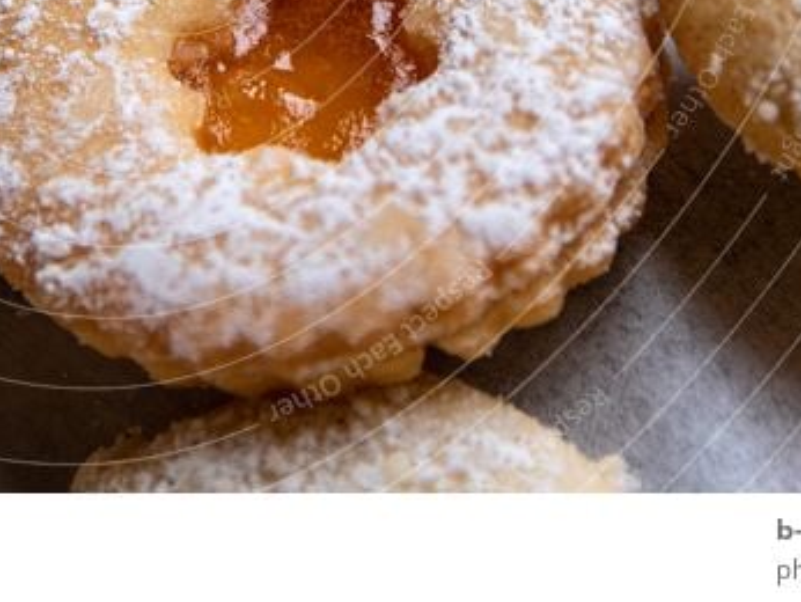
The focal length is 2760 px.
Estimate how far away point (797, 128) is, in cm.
17.8
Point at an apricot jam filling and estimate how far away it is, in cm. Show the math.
Position in the image: (302, 63)
Opposite edges: (177, 79), (424, 40)
Apparent span = √((424 - 177)² + (79 - 40)²) = 250 px
Real span ≈ 1.7 cm
Depth = focal length × real span / apparent span = 2760 × 1.7 / 250 = 18.8 cm
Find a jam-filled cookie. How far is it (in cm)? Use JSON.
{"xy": [309, 91], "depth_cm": 18.8}
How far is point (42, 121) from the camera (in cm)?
18.6
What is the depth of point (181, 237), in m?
0.177
